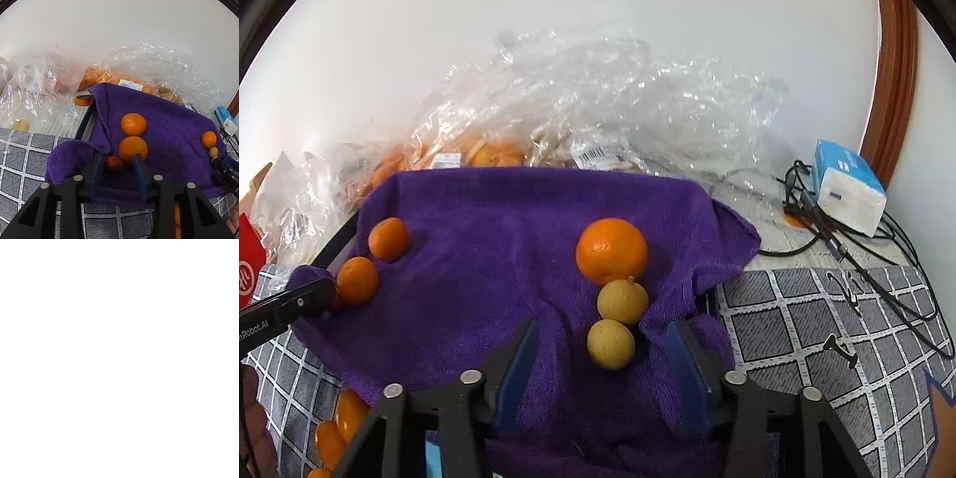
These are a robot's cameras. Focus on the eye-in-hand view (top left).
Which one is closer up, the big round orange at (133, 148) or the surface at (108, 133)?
The big round orange at (133, 148)
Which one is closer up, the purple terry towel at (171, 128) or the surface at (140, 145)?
The surface at (140, 145)
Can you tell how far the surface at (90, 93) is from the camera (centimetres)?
Approx. 25.6 cm
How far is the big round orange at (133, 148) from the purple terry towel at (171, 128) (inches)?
Approx. 5.1 in
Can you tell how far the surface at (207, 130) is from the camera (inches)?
Approx. 9.8 in
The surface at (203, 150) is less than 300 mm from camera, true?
Yes
